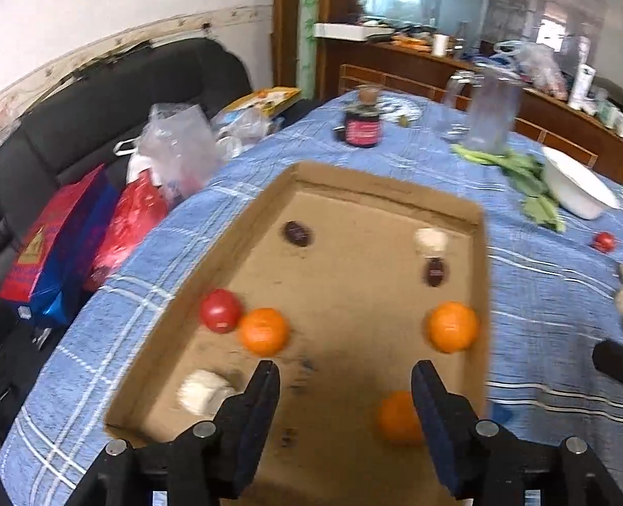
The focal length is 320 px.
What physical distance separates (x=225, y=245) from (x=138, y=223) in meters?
0.462

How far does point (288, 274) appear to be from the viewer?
0.261 metres

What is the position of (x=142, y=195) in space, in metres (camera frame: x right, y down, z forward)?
(-0.380, -0.134, 0.626)

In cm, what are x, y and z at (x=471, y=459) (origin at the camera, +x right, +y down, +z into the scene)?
(3.9, 5.1, 5.8)

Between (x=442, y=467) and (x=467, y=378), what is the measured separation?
139mm

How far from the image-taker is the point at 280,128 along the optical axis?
3.421 feet

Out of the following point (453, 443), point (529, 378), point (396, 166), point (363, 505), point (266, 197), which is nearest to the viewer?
point (453, 443)

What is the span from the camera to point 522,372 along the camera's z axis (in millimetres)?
189

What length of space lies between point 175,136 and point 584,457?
779 mm

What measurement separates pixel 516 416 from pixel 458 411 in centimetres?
15.1

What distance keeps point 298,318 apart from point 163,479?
172 mm

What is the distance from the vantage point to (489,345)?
0.172 m

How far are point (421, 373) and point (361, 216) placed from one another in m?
0.233

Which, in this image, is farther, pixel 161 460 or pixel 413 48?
pixel 413 48

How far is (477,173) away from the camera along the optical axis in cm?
40.1

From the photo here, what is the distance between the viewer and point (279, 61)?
4.212 feet

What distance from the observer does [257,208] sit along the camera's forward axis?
0.284m

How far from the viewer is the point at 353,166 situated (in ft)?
1.267

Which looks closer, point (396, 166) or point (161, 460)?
point (161, 460)

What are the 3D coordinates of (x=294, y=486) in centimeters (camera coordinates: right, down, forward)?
(-1.4, 13.2, 14.4)

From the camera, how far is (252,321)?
0.198m

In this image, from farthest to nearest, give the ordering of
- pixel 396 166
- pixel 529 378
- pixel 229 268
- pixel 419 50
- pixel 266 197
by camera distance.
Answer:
pixel 419 50
pixel 396 166
pixel 266 197
pixel 229 268
pixel 529 378

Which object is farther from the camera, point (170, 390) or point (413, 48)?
point (413, 48)
